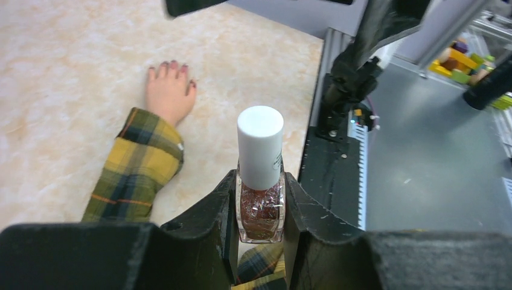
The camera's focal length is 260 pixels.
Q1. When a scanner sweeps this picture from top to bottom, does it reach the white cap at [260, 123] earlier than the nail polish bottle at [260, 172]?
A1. yes

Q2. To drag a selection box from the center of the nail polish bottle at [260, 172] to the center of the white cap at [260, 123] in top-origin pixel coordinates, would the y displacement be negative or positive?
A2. negative

